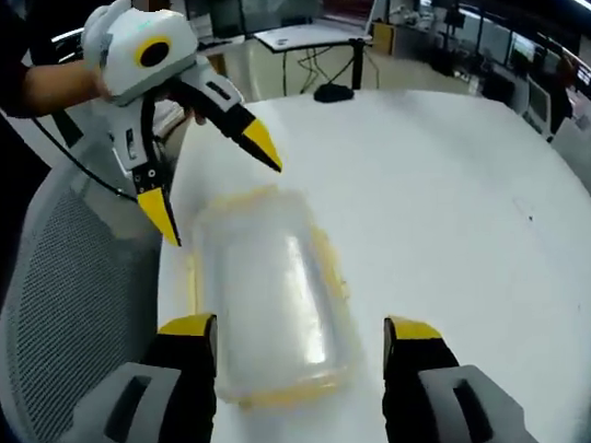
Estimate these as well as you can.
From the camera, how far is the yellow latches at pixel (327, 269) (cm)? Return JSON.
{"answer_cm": 23.3}

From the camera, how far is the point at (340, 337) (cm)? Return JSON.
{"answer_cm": 19.5}

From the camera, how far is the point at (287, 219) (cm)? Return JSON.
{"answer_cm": 28.2}

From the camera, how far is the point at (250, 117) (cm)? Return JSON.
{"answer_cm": 17.5}

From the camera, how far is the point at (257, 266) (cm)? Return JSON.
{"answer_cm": 24.7}

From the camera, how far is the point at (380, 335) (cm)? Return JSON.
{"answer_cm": 19.2}

